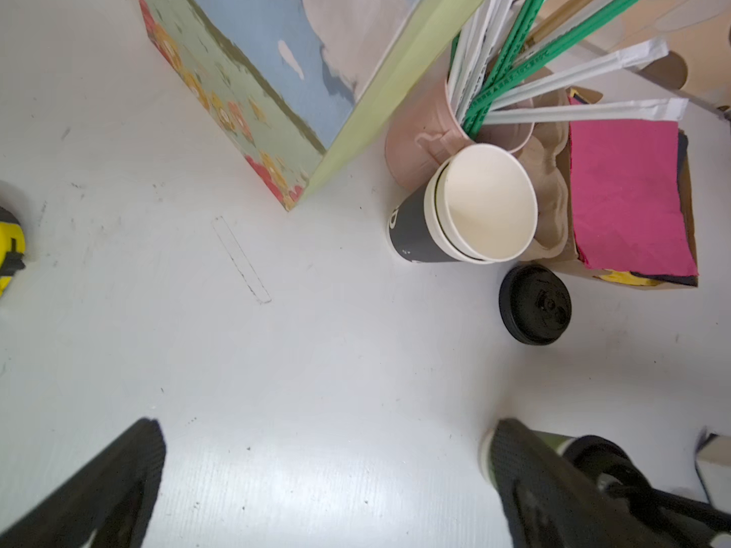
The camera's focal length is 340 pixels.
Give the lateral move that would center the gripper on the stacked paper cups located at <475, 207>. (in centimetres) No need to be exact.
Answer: right: 12 centimetres
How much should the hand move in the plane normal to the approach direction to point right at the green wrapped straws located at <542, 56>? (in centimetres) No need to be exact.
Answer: right: 17 centimetres; up: 9 centimetres
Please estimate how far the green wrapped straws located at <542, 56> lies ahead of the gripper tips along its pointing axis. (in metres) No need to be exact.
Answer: 0.24 metres
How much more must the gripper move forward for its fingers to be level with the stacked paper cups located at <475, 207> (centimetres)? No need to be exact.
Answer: 19 centimetres
